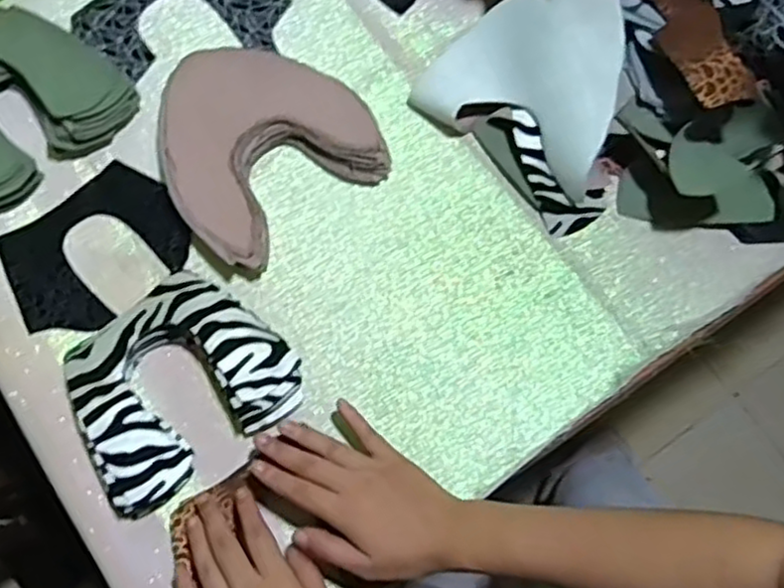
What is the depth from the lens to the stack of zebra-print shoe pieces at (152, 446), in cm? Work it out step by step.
Edge pixels: (97, 476), (285, 340)
Physical span across the view ≈ 18.0 cm
Apparent span = √((285 − 97)² + (476 − 340)²) = 232 px
Focal length ≈ 700 px
Distance from the camera = focal length × physical span ÷ apparent span = 700 × 18.0 ÷ 232 = 54.3 cm
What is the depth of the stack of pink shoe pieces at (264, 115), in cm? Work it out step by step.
Edge pixels: (165, 87), (389, 172)
Physical span across the view ≈ 20.4 cm
Apparent span = √((389 − 165)² + (172 − 87)²) = 240 px
Distance from the camera = focal length × physical span ÷ apparent span = 700 × 20.4 ÷ 240 = 59.5 cm
